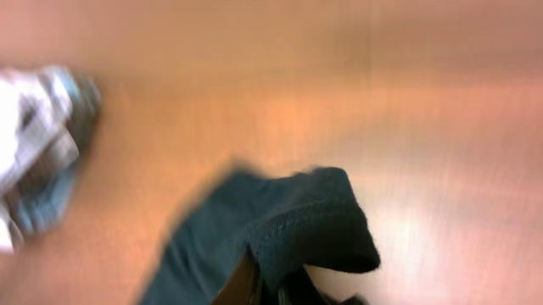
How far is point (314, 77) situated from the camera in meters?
0.374

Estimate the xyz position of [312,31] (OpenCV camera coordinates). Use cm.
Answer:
(4.7, -13.0, 29.7)

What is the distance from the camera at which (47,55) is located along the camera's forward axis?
0.410 m

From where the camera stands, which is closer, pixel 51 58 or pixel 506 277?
pixel 506 277

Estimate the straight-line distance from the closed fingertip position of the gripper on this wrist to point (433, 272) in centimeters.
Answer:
24.0

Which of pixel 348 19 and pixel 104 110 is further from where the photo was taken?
pixel 104 110

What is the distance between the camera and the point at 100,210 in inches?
16.25

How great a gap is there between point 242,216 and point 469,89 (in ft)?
1.014

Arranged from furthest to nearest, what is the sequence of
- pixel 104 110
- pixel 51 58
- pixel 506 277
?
pixel 104 110 → pixel 51 58 → pixel 506 277

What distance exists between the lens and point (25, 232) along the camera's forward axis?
39.4 centimetres

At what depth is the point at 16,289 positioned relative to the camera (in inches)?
15.58

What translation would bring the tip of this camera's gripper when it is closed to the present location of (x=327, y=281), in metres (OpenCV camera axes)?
(0.061, 0.099, 0.187)

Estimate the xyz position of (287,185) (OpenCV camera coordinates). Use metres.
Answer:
(0.022, 0.041, 0.335)

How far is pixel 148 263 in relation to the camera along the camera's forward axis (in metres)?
0.351

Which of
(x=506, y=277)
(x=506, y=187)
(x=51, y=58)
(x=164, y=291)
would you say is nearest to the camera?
(x=506, y=277)

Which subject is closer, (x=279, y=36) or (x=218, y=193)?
(x=279, y=36)

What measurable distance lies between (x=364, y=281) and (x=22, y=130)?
49.5 cm

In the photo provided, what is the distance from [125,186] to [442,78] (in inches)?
18.18

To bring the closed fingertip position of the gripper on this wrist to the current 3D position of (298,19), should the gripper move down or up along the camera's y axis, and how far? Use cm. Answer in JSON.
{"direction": "up", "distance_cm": 17.2}

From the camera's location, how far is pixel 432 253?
26.5 centimetres

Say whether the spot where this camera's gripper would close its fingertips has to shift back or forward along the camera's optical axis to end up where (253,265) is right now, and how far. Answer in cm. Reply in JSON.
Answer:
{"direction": "back", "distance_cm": 2.5}

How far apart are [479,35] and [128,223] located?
18.82 inches

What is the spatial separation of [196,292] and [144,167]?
207 mm

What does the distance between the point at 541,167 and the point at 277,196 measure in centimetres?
26.7

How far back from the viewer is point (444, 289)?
251 millimetres

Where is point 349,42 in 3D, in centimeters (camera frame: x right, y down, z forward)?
(9.1, -12.2, 30.6)

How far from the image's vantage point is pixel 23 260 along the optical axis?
1.362ft
